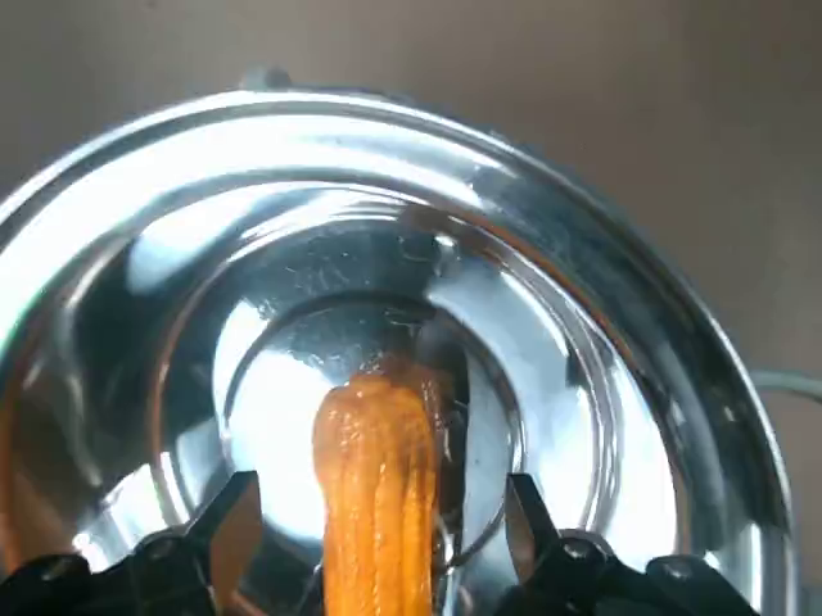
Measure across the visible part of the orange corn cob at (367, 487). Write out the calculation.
Actual size: about 4.4 cm
Edge pixels: (319, 487), (438, 487)
Size in pixels = 438 - 319 = 119 px
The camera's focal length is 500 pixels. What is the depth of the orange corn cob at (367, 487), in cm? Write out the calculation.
Distance = focal length * actual size / size in pixels = 500 * 4.4 / 119 = 18.5 cm
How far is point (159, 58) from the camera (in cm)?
25.8
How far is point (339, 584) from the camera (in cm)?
17.9
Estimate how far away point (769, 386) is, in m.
0.235
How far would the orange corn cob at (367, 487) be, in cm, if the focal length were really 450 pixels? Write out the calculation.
Distance = focal length * actual size / size in pixels = 450 * 4.4 / 119 = 16.6 cm
